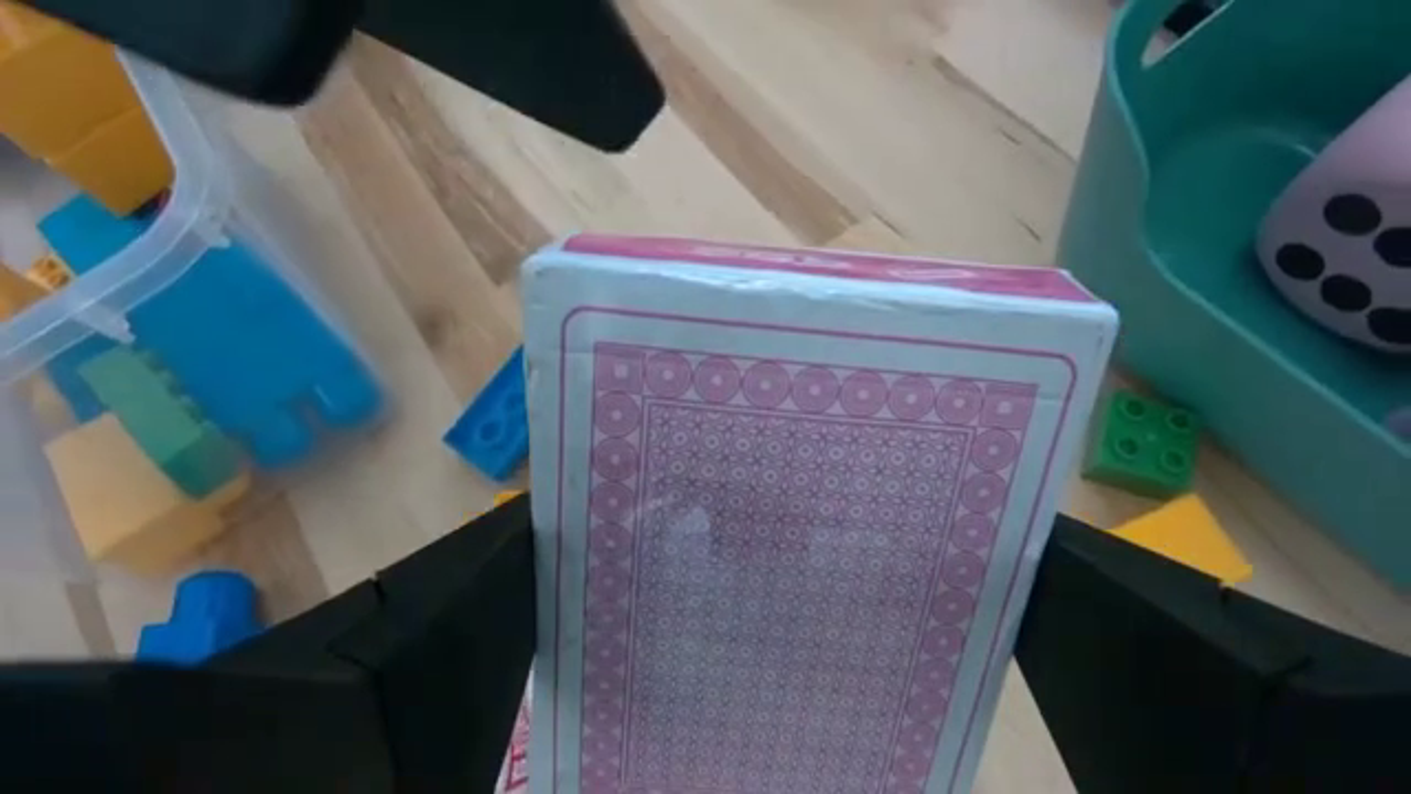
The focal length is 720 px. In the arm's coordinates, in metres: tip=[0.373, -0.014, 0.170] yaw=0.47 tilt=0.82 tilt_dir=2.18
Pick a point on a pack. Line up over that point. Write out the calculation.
Pack: pixel (805, 530)
Going straight down, the gripper lands at: (774, 521)
Gap right in the picture ≈ 0.004 m
Gap up in the picture ≈ -0.007 m
Picture right, in the arm's axes = (cos(yaw), sin(yaw)) = (cos(0.47), sin(0.47)) = (0.892, 0.453)
Picture up, in the arm's axes = (-sin(yaw), cos(yaw)) = (-0.453, 0.892)
Move = gap right · picture right + gap up · picture up = 0.004 · (0.892, 0.453) + (-0.007) · (-0.453, 0.892) = (0.007, -0.004) m
Target = tip + move = (0.373, -0.014) + (0.007, -0.004) = (0.380, -0.018) m
Distance to move = √(0.007² + (-0.004)²) = 0.008 m
Lined up to begin with (within 0.02 m)? 0.008 < 0.02, so yes
